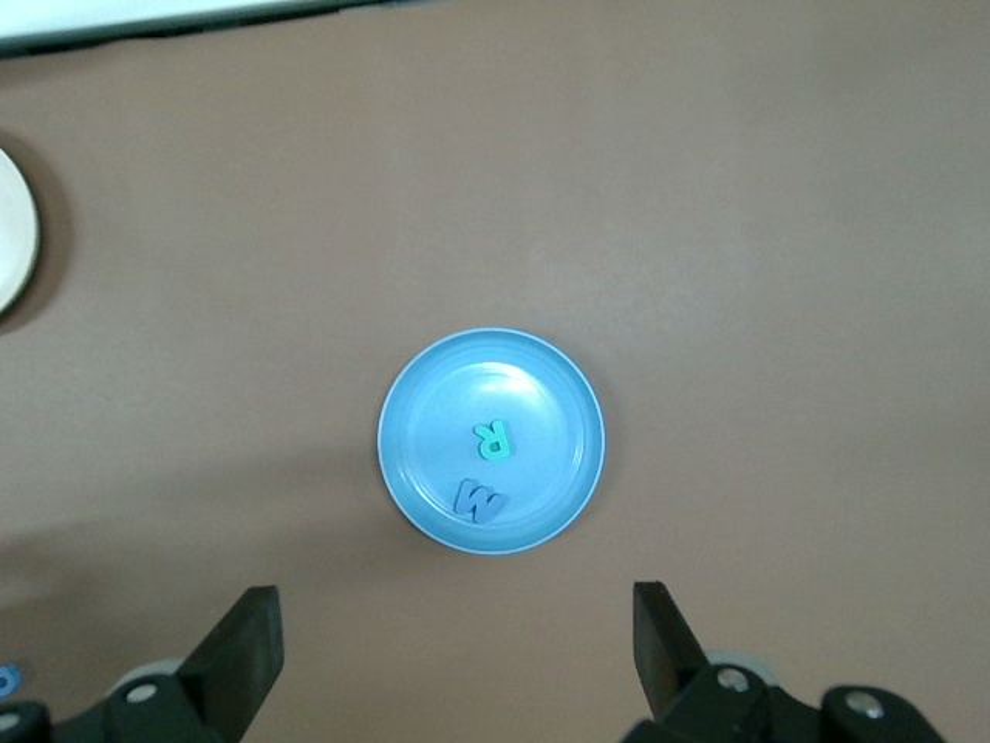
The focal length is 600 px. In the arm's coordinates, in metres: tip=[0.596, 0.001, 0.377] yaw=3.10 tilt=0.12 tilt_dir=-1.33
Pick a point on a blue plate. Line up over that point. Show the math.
Blue plate: at (489, 426)
Where the gripper would land: (496, 440)
Offset right in the picture ≈ -0.007 m
Offset up in the picture ≈ 0.013 m
Picture right, in the arm's axes = (cos(yaw), sin(yaw)) = (cos(3.10), sin(3.10)) = (-0.999, 0.042)
Picture up, in the arm's axes = (-sin(yaw), cos(yaw)) = (-0.042, -0.999)
Move = offset right * picture right + offset up * picture up = -0.007 * (-0.999, 0.042) + 0.013 * (-0.042, -0.999) = (0.006, -0.013) m
New position = tip + move = (0.596, 0.001) + (0.006, -0.013) = (0.602, -0.012) m
Distance to move = sqrt(0.006^2 + (-0.013)^2) = 0.014 m
Lined up to begin with (within 0.02 m)? 0.014 < 0.02, so yes
